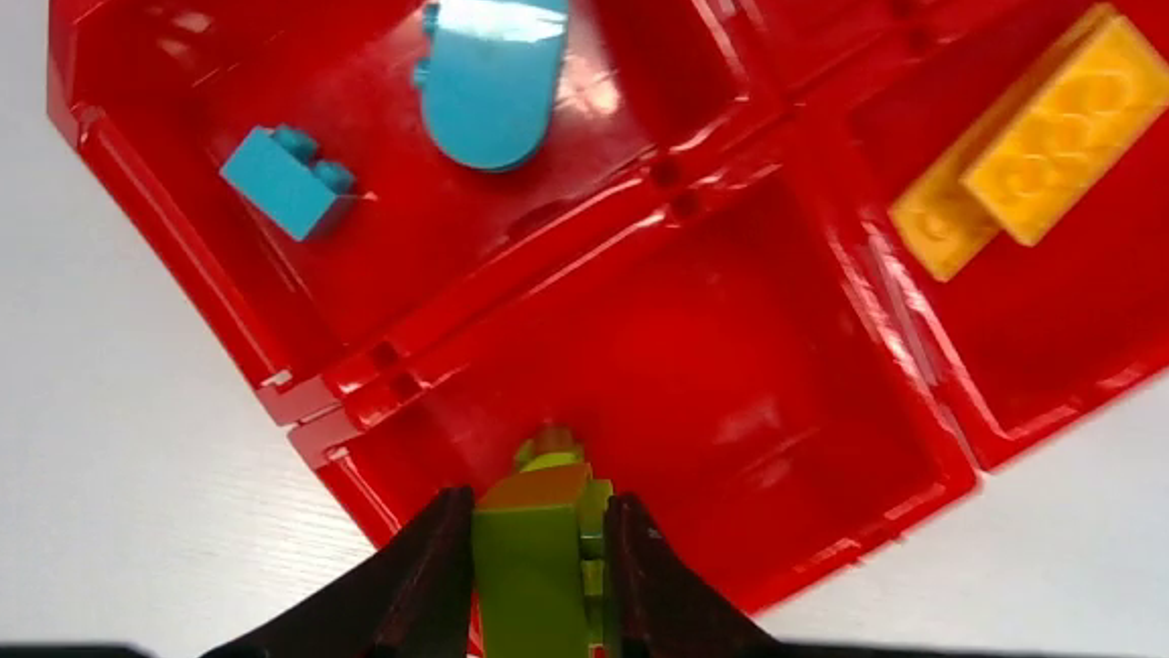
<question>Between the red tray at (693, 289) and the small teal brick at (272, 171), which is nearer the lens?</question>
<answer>That would be the small teal brick.</answer>
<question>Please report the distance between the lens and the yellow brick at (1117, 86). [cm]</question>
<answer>The depth is 23.7 centimetres.</answer>
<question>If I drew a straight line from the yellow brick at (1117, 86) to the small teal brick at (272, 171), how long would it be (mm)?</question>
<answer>Just about 257 millimetres.</answer>
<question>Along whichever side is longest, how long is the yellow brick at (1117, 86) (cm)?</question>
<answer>6.6 centimetres end to end.</answer>
